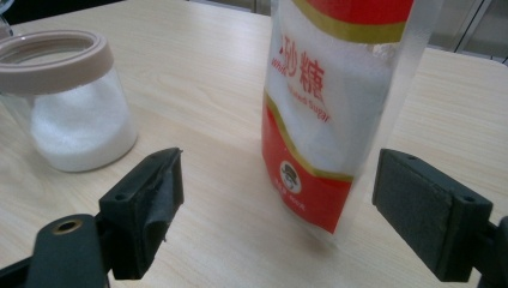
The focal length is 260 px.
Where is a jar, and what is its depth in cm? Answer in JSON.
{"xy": [62, 97], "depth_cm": 17.5}
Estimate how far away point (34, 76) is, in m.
0.159
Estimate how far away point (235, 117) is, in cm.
28.3
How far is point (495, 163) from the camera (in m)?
0.235
